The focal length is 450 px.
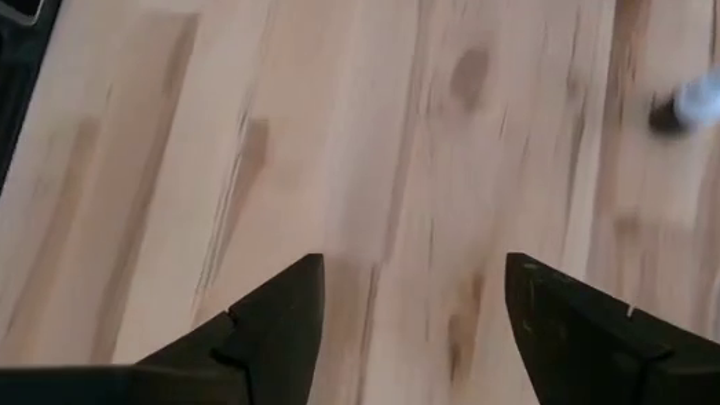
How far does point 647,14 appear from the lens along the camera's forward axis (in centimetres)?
21.3

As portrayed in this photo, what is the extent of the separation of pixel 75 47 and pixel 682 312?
35.9cm

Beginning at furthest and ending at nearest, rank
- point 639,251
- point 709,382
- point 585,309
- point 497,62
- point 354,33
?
point 354,33
point 497,62
point 639,251
point 585,309
point 709,382

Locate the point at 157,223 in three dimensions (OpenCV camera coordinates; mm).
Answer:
(-112, 12, 253)

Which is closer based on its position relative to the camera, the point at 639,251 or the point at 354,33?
the point at 639,251

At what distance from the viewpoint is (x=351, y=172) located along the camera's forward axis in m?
0.236

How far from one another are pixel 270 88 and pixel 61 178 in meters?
0.136

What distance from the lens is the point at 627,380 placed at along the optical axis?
0.201ft

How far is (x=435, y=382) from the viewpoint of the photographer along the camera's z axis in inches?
8.34

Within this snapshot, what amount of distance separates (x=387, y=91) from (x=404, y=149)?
3.3 cm

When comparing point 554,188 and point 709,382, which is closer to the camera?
point 709,382

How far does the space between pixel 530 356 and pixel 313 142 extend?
0.175 metres

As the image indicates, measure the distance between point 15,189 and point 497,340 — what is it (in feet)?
0.940

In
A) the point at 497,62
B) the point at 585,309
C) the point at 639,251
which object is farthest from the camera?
the point at 497,62

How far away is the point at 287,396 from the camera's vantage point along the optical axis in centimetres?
7.7

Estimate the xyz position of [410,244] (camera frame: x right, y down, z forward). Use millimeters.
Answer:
(26, 21, 224)

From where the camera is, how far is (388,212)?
229 mm

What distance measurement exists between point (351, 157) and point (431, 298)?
0.270 ft

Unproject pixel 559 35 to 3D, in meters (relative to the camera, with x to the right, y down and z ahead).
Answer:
(0.101, -0.084, 0.219)

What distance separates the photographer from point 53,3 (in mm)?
276

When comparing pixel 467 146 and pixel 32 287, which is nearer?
pixel 467 146

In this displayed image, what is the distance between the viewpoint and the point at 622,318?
0.070 m

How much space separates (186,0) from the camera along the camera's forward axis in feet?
0.881
